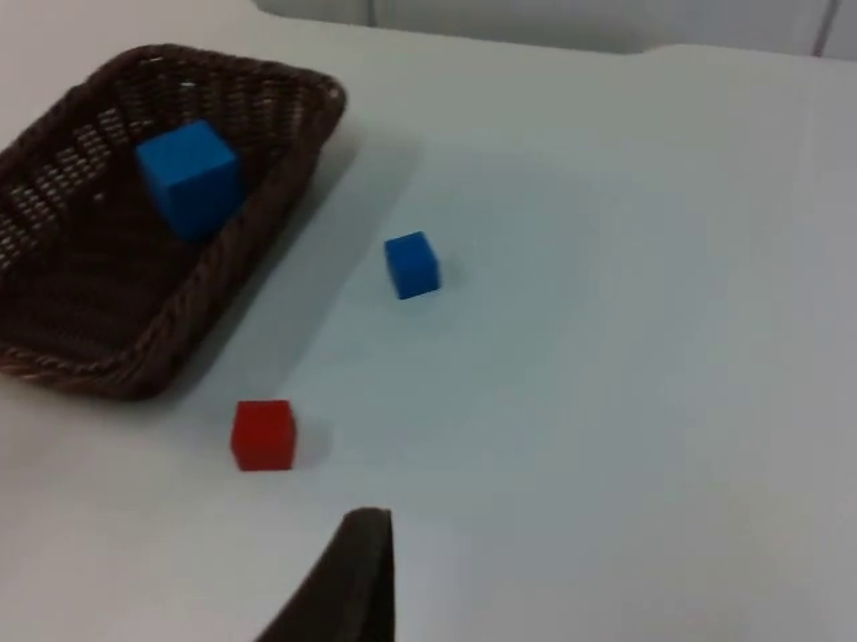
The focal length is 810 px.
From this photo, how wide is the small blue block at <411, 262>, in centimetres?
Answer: 3.2
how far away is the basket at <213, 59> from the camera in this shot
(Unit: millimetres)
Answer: 617
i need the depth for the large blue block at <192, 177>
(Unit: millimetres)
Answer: 530
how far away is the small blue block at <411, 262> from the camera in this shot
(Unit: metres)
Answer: 0.522
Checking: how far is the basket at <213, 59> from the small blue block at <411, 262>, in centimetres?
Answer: 24.0
